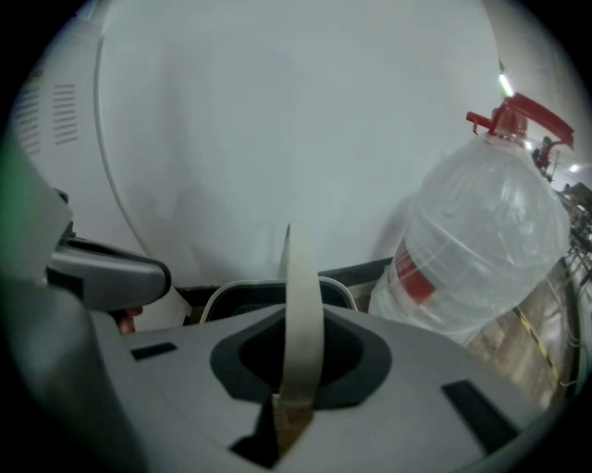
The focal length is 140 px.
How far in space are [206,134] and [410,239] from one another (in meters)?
0.39

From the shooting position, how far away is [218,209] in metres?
0.24

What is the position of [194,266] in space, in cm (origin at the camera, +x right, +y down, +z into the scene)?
(-27.8, 8.3, 31.7)

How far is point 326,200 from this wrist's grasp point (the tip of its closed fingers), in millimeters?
213

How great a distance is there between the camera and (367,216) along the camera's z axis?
30.2 cm

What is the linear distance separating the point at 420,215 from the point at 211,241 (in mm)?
412

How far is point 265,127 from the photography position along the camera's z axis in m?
0.18

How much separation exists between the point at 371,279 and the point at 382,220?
0.22 m

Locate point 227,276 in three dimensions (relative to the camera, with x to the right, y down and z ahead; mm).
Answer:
(-199, 115, 353)

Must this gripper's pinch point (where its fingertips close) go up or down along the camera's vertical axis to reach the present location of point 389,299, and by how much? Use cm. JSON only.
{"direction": "down", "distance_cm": 8.4}

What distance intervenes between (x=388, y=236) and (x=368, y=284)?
19.1cm

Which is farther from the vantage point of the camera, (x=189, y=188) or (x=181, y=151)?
(x=189, y=188)

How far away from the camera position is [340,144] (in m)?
0.21

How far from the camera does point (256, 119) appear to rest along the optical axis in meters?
0.17

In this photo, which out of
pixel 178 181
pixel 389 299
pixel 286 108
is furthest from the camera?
pixel 389 299

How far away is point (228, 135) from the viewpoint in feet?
0.58

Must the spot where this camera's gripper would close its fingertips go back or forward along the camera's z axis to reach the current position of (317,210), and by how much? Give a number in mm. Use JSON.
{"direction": "forward", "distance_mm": 172}

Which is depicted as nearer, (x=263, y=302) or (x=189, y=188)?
(x=189, y=188)

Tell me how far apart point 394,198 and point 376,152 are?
0.12 meters

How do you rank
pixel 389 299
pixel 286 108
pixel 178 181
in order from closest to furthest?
pixel 286 108, pixel 178 181, pixel 389 299

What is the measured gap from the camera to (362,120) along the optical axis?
0.19m

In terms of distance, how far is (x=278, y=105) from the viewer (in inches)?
6.50

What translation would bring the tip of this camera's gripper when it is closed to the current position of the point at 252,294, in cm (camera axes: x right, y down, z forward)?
(-9.3, 7.3, 17.0)

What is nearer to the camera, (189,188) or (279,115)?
(279,115)

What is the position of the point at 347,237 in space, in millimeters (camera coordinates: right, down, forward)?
(118, 6, 331)

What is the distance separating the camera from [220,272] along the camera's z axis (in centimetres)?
34.2

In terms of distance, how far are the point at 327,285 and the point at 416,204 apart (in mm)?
226
